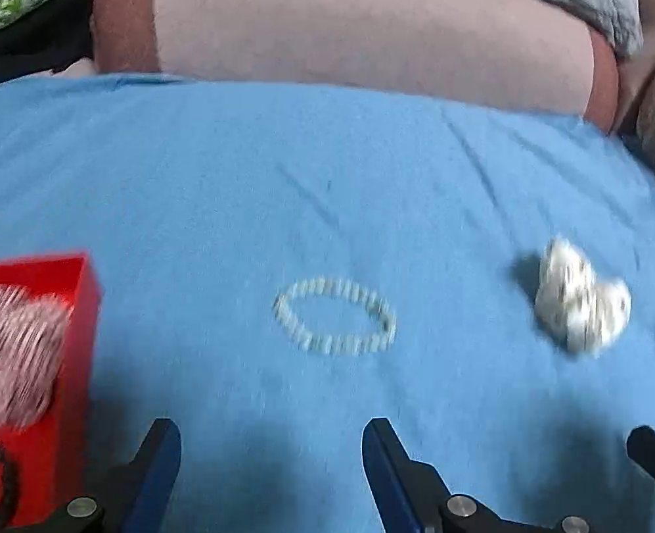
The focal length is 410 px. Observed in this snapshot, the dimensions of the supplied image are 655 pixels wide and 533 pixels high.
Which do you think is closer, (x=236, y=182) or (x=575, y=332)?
(x=575, y=332)

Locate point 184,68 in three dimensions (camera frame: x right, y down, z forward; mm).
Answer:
(-166, -251, 438)

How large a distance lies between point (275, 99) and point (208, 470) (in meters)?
0.370

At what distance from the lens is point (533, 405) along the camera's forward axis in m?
0.218

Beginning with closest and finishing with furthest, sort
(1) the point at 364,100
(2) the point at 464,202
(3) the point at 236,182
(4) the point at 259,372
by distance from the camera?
(4) the point at 259,372 < (3) the point at 236,182 < (2) the point at 464,202 < (1) the point at 364,100

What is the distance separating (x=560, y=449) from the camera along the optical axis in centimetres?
20.0

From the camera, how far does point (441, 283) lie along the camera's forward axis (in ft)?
0.876

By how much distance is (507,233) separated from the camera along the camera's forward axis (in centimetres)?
31.4

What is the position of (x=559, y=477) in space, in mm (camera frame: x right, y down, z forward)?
(144, 117, 188)

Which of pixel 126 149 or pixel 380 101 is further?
pixel 380 101

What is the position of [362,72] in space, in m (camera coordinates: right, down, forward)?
(0.050, -0.248, 0.476)

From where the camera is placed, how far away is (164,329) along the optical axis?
0.694 ft

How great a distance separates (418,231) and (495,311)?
0.081 metres

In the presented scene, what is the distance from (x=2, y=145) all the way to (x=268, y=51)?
1.055ft

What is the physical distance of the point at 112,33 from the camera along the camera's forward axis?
40.2 centimetres

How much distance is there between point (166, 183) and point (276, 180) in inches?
3.37

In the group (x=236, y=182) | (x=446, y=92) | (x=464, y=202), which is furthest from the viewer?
(x=446, y=92)

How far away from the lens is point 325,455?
7.15 inches

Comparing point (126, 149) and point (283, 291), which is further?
point (126, 149)

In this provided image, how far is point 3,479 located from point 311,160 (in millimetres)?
315

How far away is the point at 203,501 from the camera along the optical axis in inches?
6.11

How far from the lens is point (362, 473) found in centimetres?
17.8

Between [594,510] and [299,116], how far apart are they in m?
0.410
